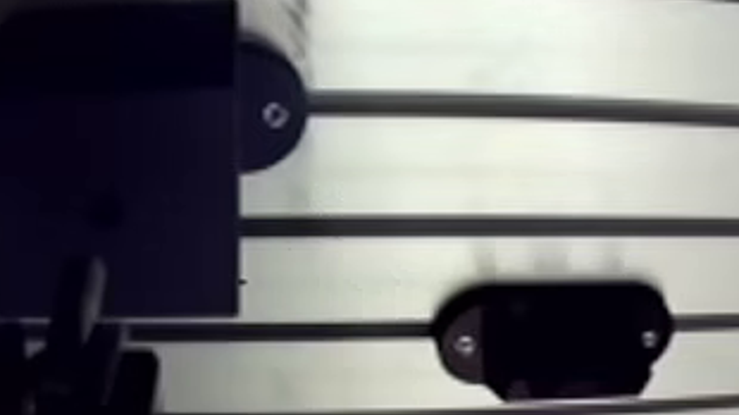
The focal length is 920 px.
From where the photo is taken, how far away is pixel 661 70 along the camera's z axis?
31.8 centimetres

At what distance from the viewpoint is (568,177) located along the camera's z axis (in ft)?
1.109

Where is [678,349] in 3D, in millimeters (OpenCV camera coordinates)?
(141, 61, 394)

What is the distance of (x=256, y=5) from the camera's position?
0.948ft

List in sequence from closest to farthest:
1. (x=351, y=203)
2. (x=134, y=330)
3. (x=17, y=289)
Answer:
1. (x=17, y=289)
2. (x=351, y=203)
3. (x=134, y=330)

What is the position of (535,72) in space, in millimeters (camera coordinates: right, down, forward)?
(58, -47, 313)

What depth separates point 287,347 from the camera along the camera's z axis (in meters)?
0.367

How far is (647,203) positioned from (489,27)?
101mm

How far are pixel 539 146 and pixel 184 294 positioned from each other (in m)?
0.143

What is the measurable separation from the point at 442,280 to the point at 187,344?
0.345 feet

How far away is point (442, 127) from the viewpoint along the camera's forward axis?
321 millimetres

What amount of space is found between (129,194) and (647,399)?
0.895 ft

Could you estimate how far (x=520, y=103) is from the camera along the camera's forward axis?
32.5 cm

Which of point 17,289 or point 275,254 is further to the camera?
point 275,254

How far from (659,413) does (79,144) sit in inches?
12.06

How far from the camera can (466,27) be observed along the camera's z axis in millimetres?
302

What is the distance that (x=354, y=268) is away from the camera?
0.350m

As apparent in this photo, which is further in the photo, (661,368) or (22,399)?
(661,368)

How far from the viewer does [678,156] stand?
339 mm

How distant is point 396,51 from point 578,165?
8.4 centimetres

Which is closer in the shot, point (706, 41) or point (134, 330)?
point (706, 41)

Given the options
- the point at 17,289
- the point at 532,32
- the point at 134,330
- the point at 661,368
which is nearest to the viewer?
the point at 17,289

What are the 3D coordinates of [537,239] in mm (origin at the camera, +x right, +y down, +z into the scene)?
(66, 12, 352)
